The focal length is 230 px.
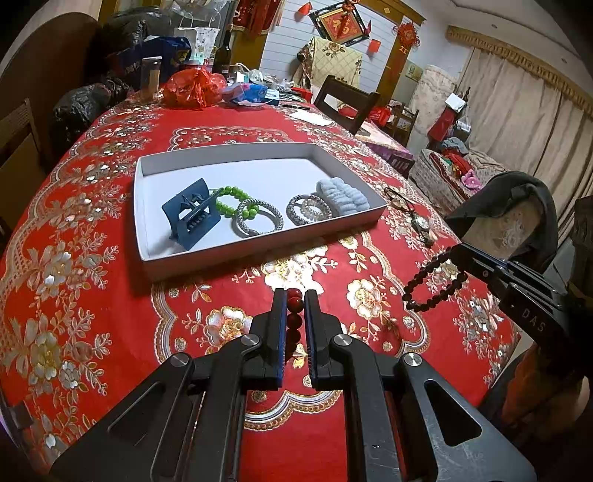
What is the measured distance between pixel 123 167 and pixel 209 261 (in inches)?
10.75

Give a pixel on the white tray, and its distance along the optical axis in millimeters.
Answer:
(257,243), 228 millimeters

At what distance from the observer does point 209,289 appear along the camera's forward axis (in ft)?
0.669

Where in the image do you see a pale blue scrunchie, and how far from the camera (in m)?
(343,195), 0.317 m

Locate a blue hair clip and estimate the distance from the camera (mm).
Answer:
(191, 213), 215 mm

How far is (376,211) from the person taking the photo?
31.9 cm

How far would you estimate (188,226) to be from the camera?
22.6cm

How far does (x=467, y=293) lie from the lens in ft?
0.958

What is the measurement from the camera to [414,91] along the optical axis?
275.1 centimetres

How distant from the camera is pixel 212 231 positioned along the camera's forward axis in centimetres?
25.0

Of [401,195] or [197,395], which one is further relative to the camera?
[401,195]

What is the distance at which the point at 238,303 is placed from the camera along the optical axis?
202 mm

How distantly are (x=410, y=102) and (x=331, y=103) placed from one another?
4.849 ft

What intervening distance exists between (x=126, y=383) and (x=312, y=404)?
0.504 ft

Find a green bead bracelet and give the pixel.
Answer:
(232,202)

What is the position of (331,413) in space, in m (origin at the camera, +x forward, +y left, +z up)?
(0.148, -0.032, -0.141)

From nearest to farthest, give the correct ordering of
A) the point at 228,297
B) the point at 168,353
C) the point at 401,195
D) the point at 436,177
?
the point at 168,353 → the point at 228,297 → the point at 401,195 → the point at 436,177

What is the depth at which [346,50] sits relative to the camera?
82.65 inches

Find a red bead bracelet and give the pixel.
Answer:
[295, 319]

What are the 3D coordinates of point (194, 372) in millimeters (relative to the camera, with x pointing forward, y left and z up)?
(65, 35, -46)

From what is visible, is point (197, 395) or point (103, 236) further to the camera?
point (103, 236)

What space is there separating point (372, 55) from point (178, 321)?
11.941ft
